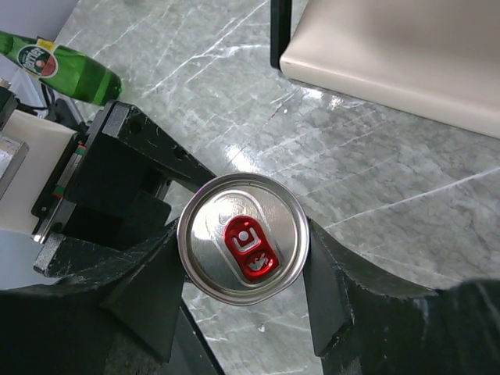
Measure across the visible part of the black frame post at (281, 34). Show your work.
True size ≈ 2.3 cm
Opposite edges: (270, 34), (290, 35)
Size in the image = √((290 - 270)² + (35 - 34)²) = 20 px
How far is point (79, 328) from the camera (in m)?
0.058
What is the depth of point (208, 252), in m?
0.126
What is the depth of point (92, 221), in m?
0.177
